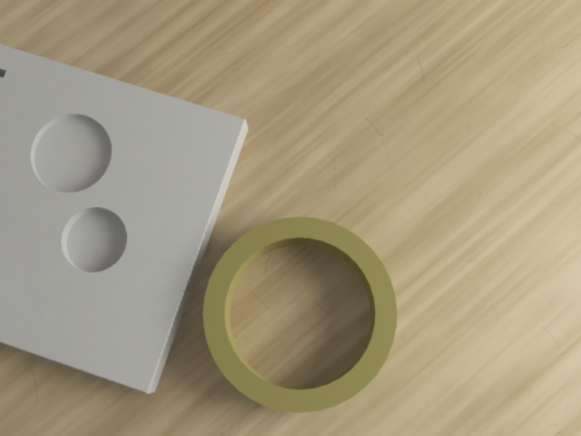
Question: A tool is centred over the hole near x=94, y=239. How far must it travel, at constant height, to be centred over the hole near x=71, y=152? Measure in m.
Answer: 0.05 meters

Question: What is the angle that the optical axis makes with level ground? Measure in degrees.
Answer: 79 degrees

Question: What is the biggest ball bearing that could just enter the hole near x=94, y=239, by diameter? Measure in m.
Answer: 0.04 meters

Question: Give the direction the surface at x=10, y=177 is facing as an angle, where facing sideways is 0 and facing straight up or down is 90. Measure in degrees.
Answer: 90 degrees

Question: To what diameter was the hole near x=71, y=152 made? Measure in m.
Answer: 0.04 meters

